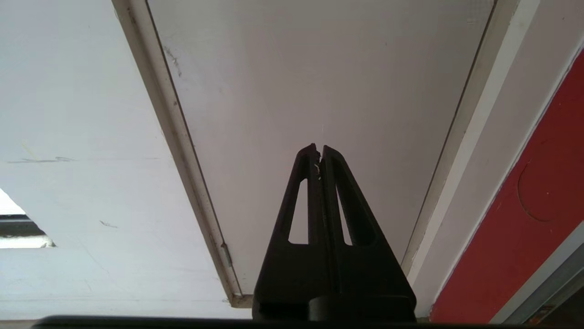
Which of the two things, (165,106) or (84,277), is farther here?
(84,277)

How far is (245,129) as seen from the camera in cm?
56.1

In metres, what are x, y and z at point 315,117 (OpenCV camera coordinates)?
(0.043, -0.091, 0.542)

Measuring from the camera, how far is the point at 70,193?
2.124ft

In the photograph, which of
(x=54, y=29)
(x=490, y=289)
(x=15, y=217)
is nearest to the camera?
(x=54, y=29)

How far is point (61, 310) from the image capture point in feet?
3.481

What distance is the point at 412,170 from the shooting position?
0.625 metres

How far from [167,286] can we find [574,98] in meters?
1.056

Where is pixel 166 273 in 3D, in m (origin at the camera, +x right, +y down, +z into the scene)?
(-0.371, 0.314, 0.862)

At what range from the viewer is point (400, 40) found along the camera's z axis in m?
0.454

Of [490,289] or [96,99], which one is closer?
[96,99]

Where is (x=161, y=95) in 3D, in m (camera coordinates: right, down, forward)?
(-0.229, -0.125, 0.514)

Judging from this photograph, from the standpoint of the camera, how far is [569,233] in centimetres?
44.5

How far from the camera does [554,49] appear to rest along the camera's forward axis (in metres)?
0.427

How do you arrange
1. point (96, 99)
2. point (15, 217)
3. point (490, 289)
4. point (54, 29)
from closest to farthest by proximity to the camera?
point (54, 29) < point (96, 99) < point (490, 289) < point (15, 217)

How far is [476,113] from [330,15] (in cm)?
31.8

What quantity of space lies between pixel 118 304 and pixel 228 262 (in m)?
0.489

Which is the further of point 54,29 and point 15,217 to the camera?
point 15,217

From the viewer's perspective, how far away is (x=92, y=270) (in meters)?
0.863

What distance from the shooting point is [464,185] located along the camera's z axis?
601mm

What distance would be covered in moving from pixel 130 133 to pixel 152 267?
1.565ft

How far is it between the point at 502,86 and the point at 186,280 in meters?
0.912

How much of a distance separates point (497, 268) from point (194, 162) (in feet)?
2.205
